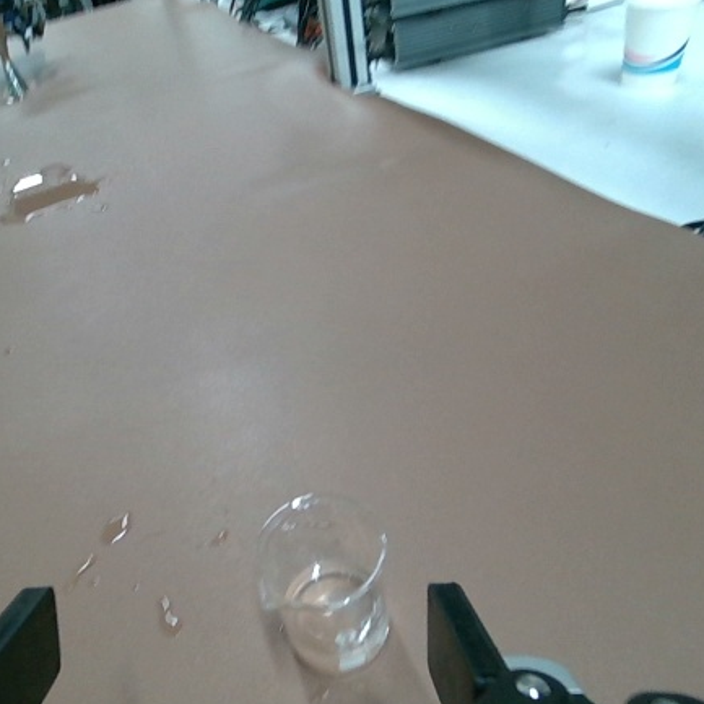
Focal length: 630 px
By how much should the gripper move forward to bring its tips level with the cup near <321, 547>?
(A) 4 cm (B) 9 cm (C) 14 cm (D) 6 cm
C

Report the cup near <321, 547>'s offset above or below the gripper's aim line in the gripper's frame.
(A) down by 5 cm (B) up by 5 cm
A

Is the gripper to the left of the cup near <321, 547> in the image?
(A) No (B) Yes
B

